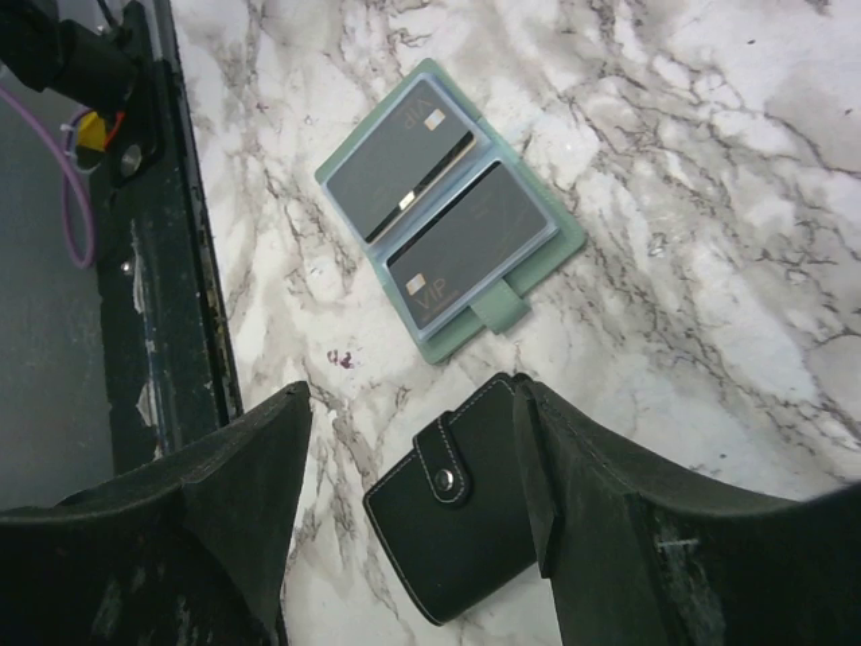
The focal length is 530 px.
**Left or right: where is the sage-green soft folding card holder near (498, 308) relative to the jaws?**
right

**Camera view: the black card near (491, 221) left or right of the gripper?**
right

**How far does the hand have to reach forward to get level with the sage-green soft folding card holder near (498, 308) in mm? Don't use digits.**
ninety-three millimetres

